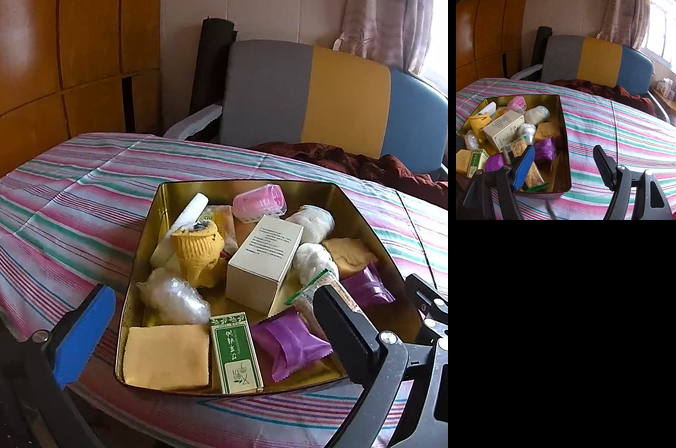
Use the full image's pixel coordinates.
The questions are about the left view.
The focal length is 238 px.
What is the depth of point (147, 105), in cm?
123.6
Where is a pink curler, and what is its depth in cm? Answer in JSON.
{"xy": [259, 203], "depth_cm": 29.8}
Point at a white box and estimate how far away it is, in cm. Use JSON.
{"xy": [263, 262], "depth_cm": 21.2}
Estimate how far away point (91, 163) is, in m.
0.51
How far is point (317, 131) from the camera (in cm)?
91.5
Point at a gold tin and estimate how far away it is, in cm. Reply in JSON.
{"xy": [153, 216], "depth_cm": 28.9}
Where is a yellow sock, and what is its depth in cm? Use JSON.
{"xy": [199, 251], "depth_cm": 21.3}
